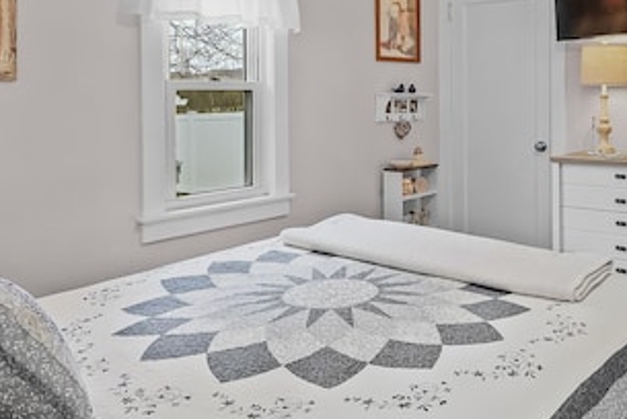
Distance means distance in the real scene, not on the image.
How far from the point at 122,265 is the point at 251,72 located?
1.18 m

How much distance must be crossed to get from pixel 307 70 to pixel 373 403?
8.25 feet

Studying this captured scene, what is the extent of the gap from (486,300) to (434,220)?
8.49 feet

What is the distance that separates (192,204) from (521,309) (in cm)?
180

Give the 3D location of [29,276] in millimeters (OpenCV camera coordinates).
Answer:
(-1034, 233, 2652)

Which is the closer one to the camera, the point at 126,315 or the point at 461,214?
the point at 126,315

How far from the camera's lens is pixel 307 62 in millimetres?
3549

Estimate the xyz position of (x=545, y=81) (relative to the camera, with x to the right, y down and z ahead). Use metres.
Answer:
(1.50, -0.82, 3.86)

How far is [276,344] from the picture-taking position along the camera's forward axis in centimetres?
168

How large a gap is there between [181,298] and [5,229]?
2.83 feet

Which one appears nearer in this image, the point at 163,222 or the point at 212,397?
the point at 212,397

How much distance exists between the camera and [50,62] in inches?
103

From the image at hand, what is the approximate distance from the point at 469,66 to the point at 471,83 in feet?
0.38

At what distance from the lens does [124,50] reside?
2.81m

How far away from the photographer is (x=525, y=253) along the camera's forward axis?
2.14 m

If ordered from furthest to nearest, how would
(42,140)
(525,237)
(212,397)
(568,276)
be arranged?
(525,237) > (42,140) > (568,276) > (212,397)

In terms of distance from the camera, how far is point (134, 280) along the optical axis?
7.78 ft

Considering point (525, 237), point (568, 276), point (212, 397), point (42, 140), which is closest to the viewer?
point (212, 397)

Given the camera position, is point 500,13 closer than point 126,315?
No

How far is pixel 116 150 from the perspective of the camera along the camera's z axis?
2841mm

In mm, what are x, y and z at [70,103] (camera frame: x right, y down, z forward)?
(-934, -431, 2685)

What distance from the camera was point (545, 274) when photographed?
6.39 feet

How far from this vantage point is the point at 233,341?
1719 mm
